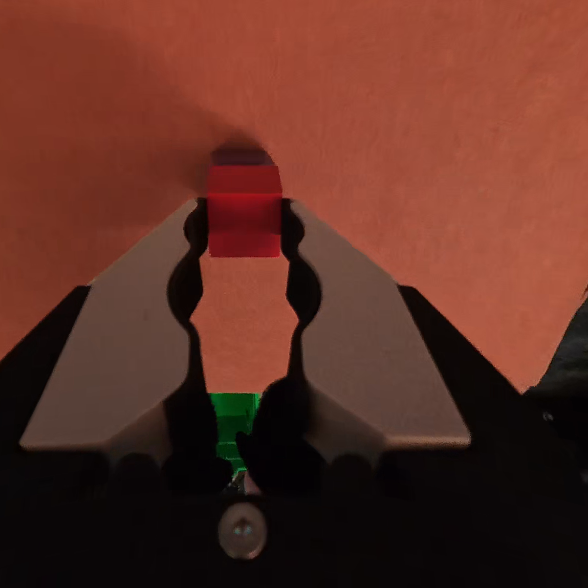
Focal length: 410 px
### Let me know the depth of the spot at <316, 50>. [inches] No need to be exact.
6 in

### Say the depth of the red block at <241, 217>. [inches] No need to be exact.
5 in

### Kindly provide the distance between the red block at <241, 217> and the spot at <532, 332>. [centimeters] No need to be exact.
20 cm

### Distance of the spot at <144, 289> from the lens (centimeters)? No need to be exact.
9 cm

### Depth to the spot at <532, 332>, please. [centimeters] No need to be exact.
25 cm

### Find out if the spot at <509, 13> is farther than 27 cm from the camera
No

